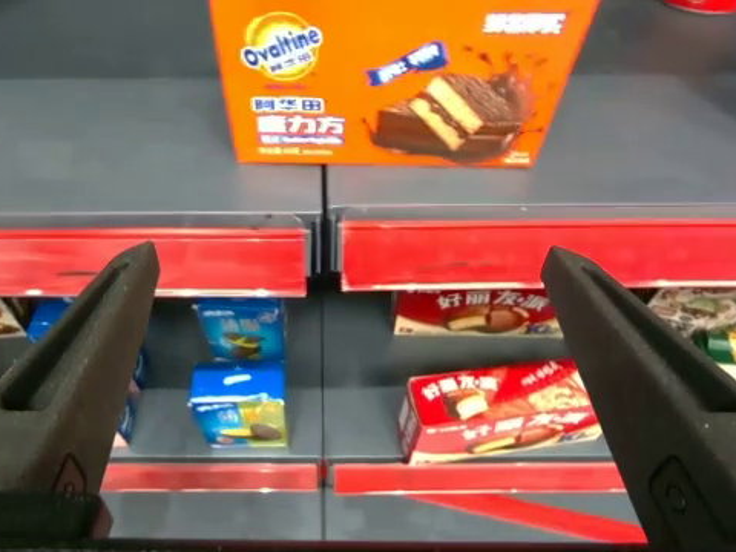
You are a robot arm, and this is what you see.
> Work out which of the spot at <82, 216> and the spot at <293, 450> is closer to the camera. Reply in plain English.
The spot at <82, 216>, by the look of it.
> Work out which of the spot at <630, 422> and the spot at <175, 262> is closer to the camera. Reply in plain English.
The spot at <630, 422>, by the look of it.
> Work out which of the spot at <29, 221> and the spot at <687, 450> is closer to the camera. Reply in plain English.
The spot at <687, 450>, by the look of it.
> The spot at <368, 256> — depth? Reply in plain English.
Around 28.4 cm.
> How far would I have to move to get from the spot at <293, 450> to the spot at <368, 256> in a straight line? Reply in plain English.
That's roughly 39.4 cm.
